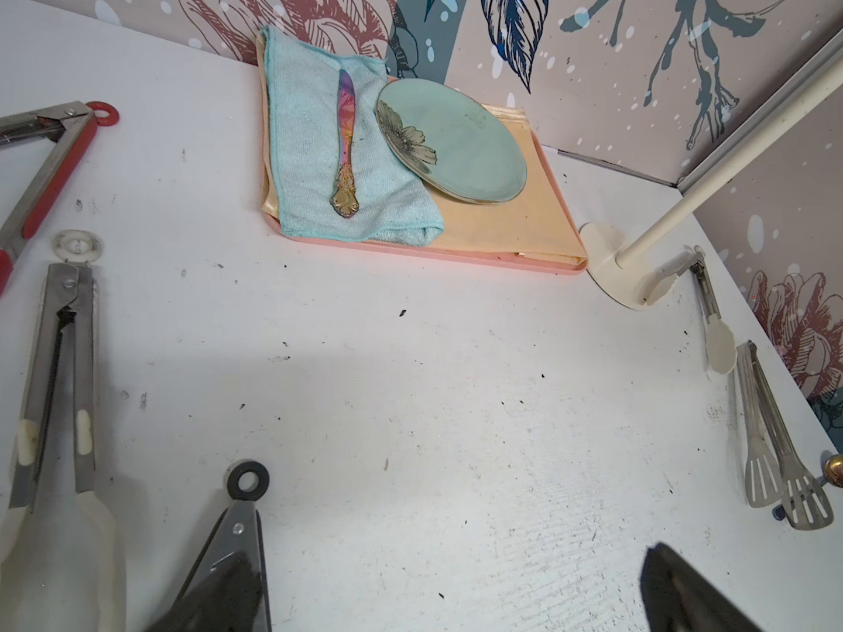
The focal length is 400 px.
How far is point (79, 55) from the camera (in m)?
0.342
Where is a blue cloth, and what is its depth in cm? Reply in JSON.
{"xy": [397, 215], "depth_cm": 35.9}
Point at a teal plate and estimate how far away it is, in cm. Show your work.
Pixel: (444, 135)
Opposite edges: (384, 87), (517, 194)
Size in pixels = sqrt((517 - 384)^2 + (194 - 87)^2) = 171 px
Physical size: about 19.8 cm
Depth = focal length * physical size / size in pixels = 400 * 19.8 / 171 = 46.3 cm
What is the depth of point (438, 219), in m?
0.371
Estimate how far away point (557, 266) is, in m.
0.477
